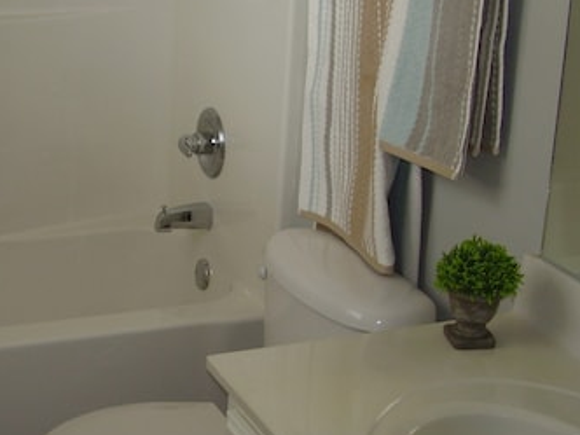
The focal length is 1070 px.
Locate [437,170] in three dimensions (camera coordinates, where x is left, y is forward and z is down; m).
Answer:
(-0.23, 1.73, -0.08)

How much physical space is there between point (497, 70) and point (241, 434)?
671 millimetres

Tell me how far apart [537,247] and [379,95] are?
0.38m

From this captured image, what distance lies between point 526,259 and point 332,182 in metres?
0.47

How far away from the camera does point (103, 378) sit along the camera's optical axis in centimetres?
235

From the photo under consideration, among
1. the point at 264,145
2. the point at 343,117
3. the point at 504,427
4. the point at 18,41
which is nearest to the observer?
the point at 504,427

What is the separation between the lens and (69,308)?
120 inches

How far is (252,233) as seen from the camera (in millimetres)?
2470

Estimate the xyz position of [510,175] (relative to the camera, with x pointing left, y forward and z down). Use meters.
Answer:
(-0.35, 1.73, -0.07)

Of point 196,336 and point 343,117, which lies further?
point 196,336

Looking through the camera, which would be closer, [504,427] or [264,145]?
[504,427]

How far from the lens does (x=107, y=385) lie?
93.1 inches

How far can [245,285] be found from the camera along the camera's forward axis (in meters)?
2.53

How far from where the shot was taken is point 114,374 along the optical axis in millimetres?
2363

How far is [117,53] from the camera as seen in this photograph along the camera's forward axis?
9.66ft

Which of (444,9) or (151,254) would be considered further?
(151,254)

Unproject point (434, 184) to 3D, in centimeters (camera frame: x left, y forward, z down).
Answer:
(-26, 195, -6)

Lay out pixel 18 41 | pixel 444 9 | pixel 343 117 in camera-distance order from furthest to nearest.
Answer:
pixel 18 41, pixel 343 117, pixel 444 9

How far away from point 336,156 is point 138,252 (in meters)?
1.21

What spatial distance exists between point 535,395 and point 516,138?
0.43m

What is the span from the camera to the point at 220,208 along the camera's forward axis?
8.75ft

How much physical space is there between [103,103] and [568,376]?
179 cm

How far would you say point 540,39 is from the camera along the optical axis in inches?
63.8
